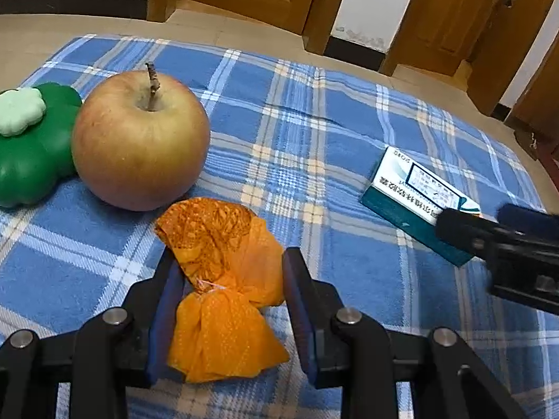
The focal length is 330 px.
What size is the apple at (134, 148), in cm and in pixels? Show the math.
True size ≈ 6.8 cm
Opposite edges: (102, 200), (178, 80)
Size in pixels = √((178 − 102)² + (200 − 80)²) = 142 px
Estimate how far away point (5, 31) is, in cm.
138.3
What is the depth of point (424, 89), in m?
1.720
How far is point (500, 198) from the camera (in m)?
0.231
